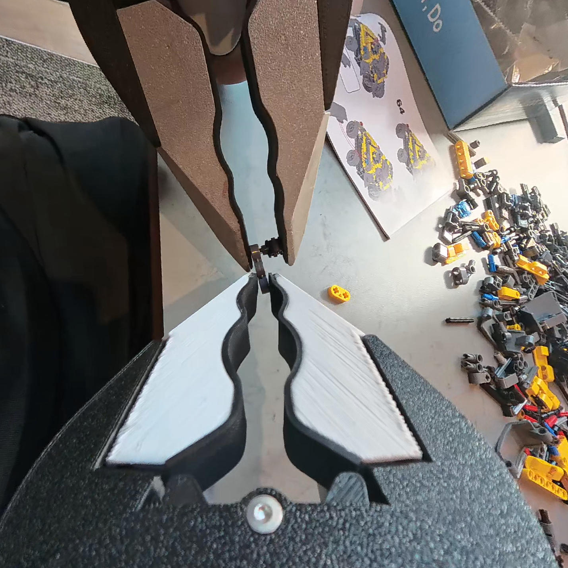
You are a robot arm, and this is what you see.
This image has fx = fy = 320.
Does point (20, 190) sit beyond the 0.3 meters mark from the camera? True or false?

false

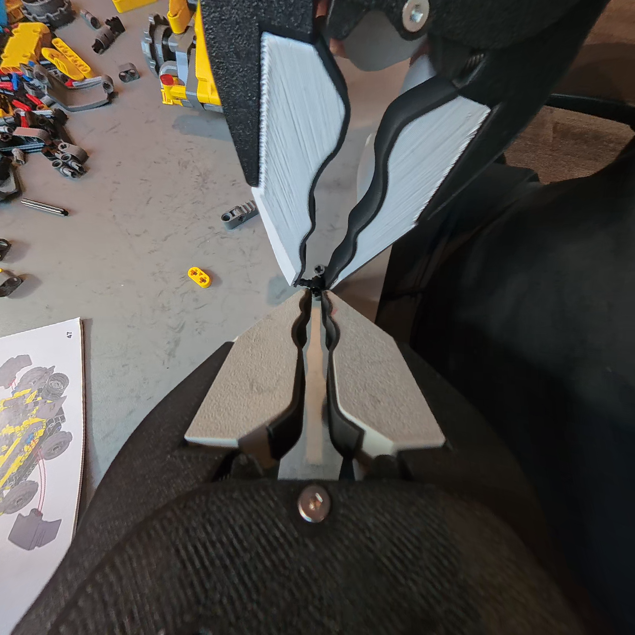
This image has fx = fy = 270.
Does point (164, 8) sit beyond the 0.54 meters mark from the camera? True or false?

false

